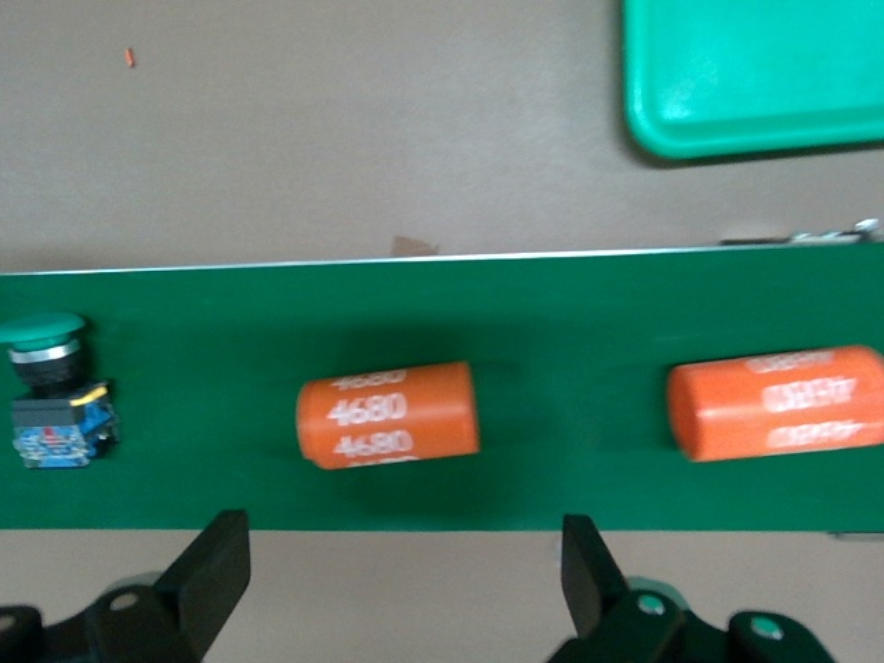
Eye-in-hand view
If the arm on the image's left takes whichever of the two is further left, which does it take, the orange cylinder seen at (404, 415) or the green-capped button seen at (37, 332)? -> the green-capped button
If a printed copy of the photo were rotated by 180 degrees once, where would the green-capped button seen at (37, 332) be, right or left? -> right
